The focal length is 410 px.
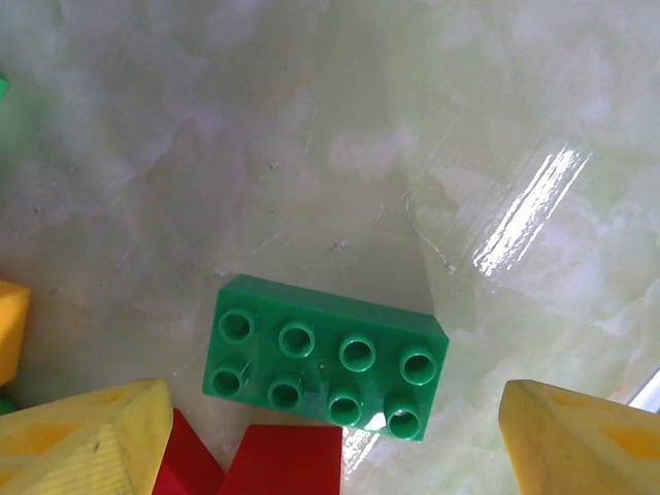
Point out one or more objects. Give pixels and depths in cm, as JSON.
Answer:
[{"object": "green eight-stud lego", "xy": [325, 356], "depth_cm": 11.3}, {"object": "red lego", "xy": [289, 459], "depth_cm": 11.7}]

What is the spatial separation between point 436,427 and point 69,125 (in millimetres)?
150

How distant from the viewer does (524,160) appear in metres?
0.118

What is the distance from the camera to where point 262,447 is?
12.3cm

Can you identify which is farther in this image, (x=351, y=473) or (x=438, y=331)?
(x=351, y=473)

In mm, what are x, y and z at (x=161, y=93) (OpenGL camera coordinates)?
(-50, 46, -120)

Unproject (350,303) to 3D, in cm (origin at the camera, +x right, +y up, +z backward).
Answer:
(0.6, -1.7, -12.1)

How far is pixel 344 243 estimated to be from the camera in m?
0.124

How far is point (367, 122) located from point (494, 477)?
122 millimetres

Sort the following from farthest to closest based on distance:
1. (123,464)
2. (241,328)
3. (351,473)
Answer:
(351,473), (241,328), (123,464)

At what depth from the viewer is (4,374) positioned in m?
0.131

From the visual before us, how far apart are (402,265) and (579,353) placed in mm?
62

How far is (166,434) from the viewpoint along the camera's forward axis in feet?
0.303

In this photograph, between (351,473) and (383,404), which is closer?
(383,404)

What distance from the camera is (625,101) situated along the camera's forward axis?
0.114 meters

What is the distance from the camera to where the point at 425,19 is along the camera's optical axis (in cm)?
11.3

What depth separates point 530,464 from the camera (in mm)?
80

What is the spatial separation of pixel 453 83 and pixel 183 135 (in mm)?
81
